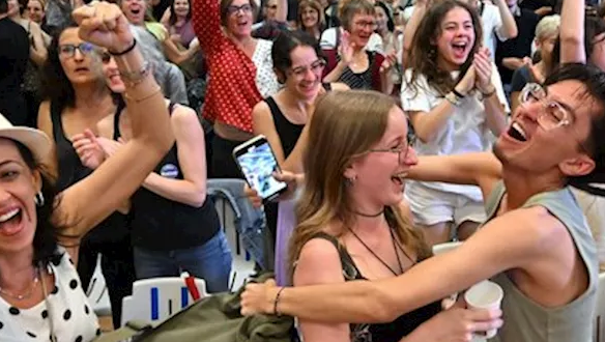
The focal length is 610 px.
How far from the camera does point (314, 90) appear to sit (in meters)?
2.62

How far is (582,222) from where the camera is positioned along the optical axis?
49.3 inches

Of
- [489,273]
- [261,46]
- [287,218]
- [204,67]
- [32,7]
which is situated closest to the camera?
[489,273]

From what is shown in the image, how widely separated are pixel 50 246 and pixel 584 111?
3.84ft

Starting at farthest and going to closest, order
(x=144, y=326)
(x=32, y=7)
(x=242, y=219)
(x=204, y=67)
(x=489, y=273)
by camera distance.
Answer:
(x=32, y=7) → (x=204, y=67) → (x=242, y=219) → (x=144, y=326) → (x=489, y=273)

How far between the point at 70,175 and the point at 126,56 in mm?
1056

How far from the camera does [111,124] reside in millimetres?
2324

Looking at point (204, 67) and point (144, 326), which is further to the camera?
point (204, 67)

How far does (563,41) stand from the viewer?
2.44 metres

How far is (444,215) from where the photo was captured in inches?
103

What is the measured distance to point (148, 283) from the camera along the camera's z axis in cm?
225

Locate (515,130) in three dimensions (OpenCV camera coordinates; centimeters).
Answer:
(47, -9, 134)

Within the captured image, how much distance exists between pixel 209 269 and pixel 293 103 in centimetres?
78

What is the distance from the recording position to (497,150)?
1360mm

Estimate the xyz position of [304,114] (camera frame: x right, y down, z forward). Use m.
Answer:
(0.01, -0.25, 2.64)

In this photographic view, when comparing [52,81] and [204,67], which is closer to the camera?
[52,81]

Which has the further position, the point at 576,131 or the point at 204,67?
the point at 204,67

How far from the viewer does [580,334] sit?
51.2 inches

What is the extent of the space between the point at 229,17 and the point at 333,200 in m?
2.57

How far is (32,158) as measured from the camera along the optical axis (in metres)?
1.36

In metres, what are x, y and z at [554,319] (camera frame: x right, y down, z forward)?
(0.52, 0.30, 1.25)

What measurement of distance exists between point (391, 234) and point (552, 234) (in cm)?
38

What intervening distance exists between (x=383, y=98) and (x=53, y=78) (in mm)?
1564
